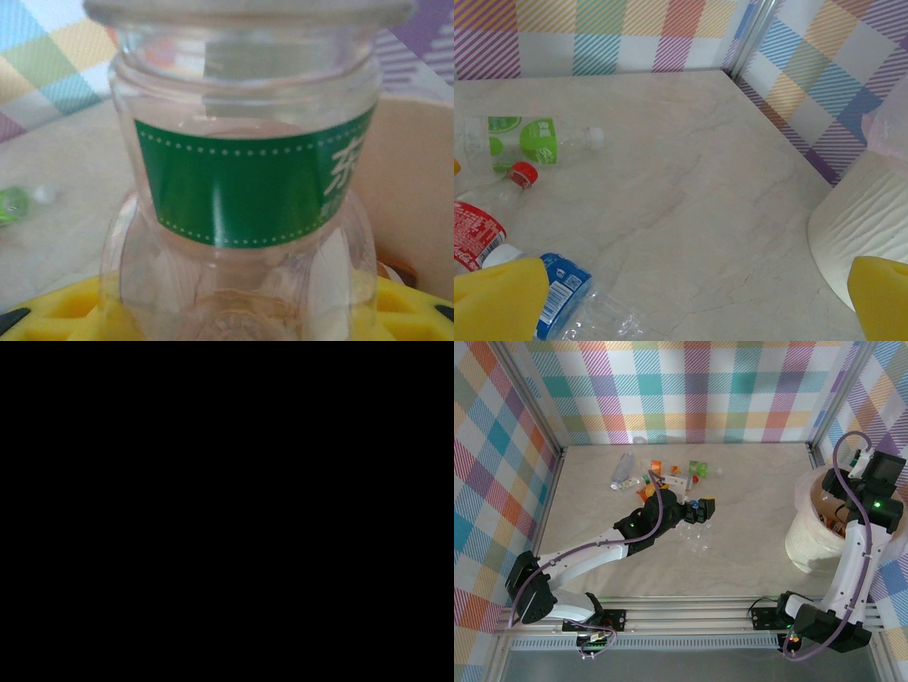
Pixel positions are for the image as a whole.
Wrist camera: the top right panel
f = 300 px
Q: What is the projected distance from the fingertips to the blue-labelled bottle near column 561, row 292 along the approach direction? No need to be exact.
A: 113 mm
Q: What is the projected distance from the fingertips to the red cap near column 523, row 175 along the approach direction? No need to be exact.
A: 233 mm
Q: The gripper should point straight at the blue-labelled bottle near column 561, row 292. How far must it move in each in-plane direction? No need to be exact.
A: left 115 mm and down 143 mm
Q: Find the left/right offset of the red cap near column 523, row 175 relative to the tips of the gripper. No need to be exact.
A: left 196 mm
